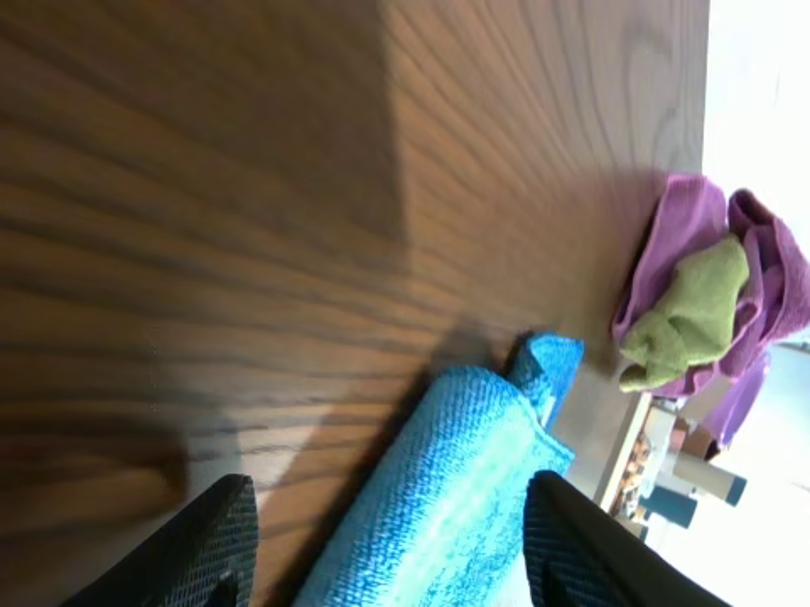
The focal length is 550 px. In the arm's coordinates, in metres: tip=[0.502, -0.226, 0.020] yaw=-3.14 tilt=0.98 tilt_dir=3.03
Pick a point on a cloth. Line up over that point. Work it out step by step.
Cloth: at (677, 338)
Going straight down, the gripper lands at: (269, 437)
Gap right in the image ≈ 0.342 m
Gap up in the image ≈ -0.148 m (as if seen from straight overhead; perspective puts the point's pixel above the landing spot)
Image right, in the arm's axes = (cos(yaw), sin(yaw)) = (cos(-3.14), sin(-3.14)) = (-1.000, -0.002)
Image up, in the arm's axes = (-sin(yaw), cos(yaw)) = (0.002, -1.000)
Move = gap right · image right + gap up · image up = 0.342 · (-1.000, -0.002) + (-0.148) · (0.002, -1.000) = (-0.342, 0.147) m
New position = tip + move = (0.502, -0.226) + (-0.342, 0.147) = (0.160, -0.079) m
Distance to move = √((-0.342)² + 0.147²) = 0.372 m
Lined up to begin with (within 0.02 m)? 0.372 ≥ 0.02, so no
